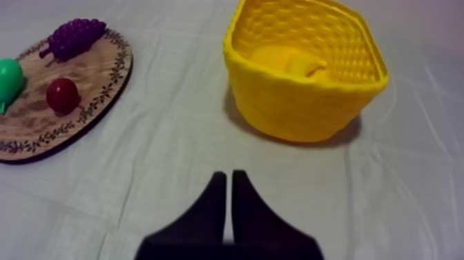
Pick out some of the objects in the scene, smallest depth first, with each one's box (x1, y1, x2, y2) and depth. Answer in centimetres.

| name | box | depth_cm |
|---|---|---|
| red toy fruit | [46, 78, 81, 114] | 29.4 |
| wooden board | [0, 30, 132, 162] | 29.5 |
| purple toy grapes | [39, 19, 106, 62] | 37.3 |
| yellow basket | [224, 0, 388, 142] | 39.9 |

